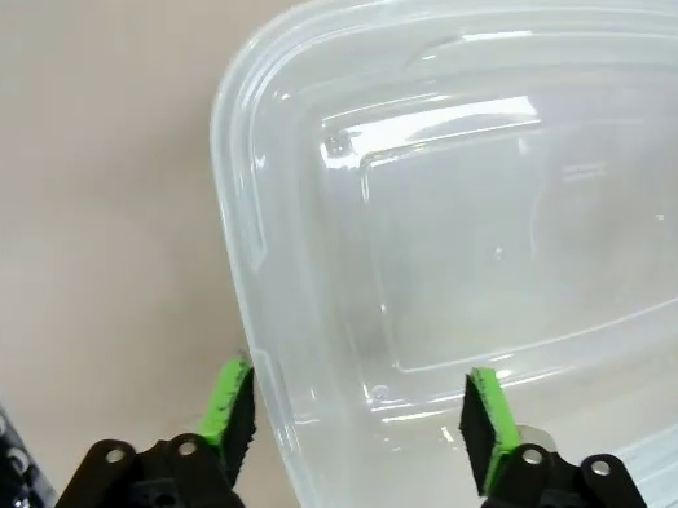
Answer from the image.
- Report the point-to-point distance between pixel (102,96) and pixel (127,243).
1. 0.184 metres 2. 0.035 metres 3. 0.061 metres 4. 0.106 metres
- 3.
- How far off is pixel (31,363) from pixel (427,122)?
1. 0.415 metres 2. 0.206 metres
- 2.
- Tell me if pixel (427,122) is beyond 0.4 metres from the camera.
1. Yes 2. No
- 2.
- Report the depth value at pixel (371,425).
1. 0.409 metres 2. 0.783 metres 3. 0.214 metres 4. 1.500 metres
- 3.
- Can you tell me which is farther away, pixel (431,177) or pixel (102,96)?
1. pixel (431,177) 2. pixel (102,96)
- 1.
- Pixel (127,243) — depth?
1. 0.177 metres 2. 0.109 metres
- 1.
